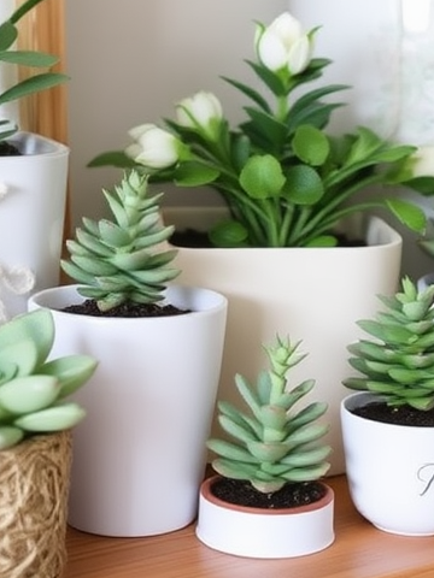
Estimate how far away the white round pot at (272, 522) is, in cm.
54.2
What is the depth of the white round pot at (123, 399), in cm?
55.4
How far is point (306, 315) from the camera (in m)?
0.615
